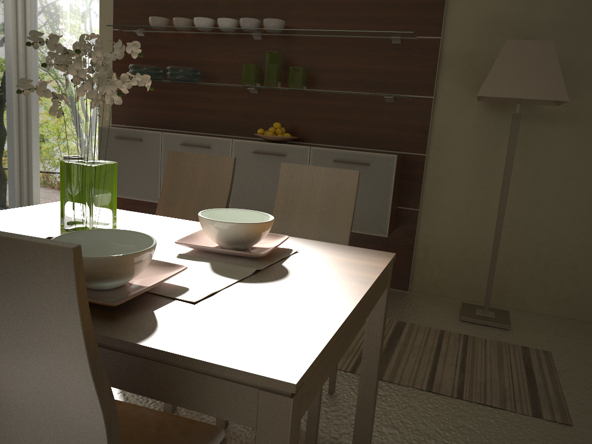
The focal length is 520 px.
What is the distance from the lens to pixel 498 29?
11.4 ft

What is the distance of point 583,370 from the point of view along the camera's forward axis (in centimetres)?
280

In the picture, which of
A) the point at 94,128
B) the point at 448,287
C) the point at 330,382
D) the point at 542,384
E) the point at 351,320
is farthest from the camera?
the point at 94,128

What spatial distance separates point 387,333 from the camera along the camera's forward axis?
3090 mm

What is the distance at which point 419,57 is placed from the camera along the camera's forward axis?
3.65 metres

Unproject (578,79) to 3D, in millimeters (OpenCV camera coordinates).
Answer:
(1848, -932, 3370)

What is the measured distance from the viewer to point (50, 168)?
5.12 metres

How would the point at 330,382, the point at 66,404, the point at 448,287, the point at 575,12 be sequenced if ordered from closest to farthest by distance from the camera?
the point at 66,404, the point at 330,382, the point at 575,12, the point at 448,287

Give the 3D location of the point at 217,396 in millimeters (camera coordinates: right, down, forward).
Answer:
(-133, 298, 881)

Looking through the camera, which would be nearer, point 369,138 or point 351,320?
point 351,320

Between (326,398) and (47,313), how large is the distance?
70.5 inches

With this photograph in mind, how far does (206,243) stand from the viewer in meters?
1.60

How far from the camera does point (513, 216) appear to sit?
143 inches

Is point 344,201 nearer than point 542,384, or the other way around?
point 344,201

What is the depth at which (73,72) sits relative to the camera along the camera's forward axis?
4.38ft

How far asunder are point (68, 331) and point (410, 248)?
11.1 ft

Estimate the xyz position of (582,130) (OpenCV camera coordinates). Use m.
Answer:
(1.89, -0.60, 3.41)

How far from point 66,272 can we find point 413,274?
11.4 feet

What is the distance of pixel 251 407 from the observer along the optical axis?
0.86 m

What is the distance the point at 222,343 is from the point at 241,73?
3485mm

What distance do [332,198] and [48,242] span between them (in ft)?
5.33

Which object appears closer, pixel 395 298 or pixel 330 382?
pixel 330 382

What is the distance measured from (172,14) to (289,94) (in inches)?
48.3
